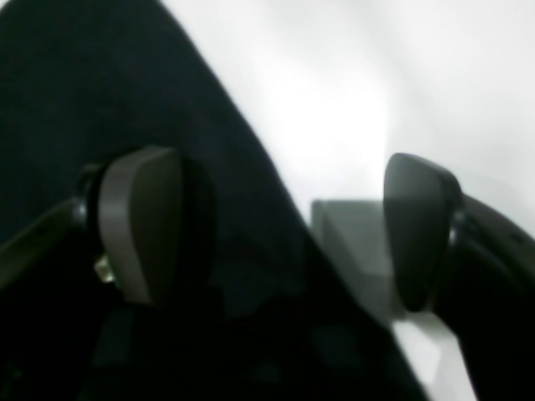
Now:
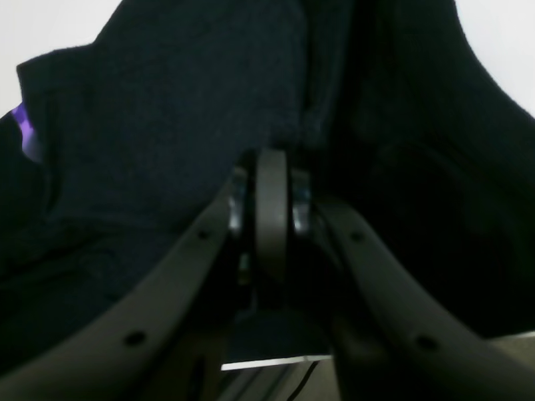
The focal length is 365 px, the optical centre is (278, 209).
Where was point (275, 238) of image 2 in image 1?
moved
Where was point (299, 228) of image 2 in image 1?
moved
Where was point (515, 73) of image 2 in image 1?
out of view
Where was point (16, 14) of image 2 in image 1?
out of view
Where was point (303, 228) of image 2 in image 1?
moved
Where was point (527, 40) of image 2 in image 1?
out of view
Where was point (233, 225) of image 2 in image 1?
on the gripper
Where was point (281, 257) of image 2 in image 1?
on the gripper
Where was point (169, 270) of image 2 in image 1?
on the gripper
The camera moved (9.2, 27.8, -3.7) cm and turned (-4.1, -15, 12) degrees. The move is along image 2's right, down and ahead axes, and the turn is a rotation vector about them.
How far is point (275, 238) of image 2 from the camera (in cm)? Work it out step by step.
Match in image 1: it moved, so can't triangulate
Depth by eye ~ 9.5 cm
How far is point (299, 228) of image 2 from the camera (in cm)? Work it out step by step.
Match in image 1: it moved, so can't triangulate
Depth by eye ~ 9.6 cm
